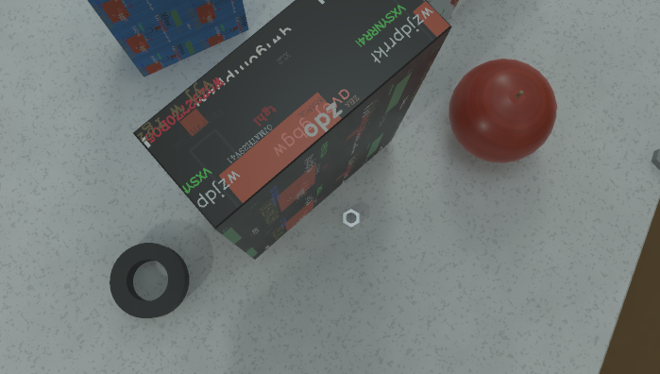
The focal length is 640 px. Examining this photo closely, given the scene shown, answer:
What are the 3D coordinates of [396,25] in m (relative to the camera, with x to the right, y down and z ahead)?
(0.032, -0.078, 0.307)

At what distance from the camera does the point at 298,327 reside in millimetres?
502

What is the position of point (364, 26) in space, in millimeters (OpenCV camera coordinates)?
(17, -77, 307)

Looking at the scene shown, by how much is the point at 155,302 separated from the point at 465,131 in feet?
0.881

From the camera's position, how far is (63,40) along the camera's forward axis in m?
0.536

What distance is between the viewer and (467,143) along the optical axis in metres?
0.488

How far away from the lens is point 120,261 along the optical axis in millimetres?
487

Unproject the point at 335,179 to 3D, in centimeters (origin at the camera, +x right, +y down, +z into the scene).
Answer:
(0.4, -0.5, 46.8)

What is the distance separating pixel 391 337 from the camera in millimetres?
503

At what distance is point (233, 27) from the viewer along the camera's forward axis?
0.526m

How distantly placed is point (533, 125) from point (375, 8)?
206 millimetres

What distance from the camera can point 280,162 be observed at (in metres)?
0.294

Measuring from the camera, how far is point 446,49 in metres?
0.547

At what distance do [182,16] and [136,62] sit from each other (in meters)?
0.062

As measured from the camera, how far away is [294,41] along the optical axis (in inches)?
11.97

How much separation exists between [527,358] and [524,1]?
0.981 feet
